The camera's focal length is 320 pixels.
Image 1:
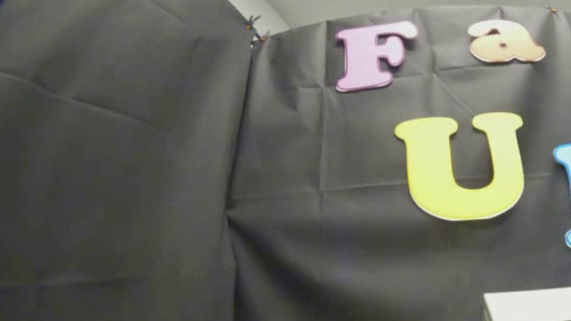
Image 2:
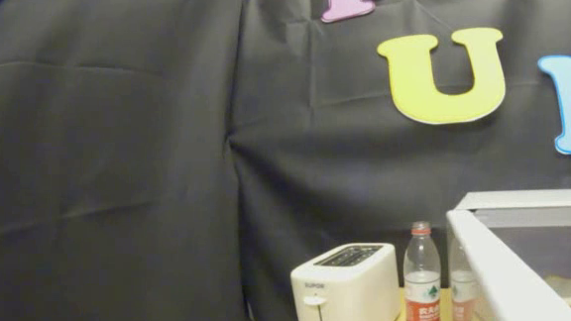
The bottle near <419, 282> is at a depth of 481 millimeters.
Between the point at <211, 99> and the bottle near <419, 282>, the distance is 867 millimeters.
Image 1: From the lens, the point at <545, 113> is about 684 millimeters away.
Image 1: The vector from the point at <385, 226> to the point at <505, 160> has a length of 383 millimeters.
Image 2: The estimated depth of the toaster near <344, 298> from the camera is 450 millimeters.
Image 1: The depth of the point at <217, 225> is 886 millimeters.
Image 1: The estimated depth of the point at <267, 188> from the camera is 927 millimeters.
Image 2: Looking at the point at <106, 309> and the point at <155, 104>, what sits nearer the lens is the point at <106, 309>.
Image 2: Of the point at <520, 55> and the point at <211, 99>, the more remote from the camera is the point at <211, 99>.
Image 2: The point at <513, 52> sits 663 millimeters from the camera.
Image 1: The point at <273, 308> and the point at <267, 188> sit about 388 millimeters from each other.
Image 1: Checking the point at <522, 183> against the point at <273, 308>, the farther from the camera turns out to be the point at <273, 308>.
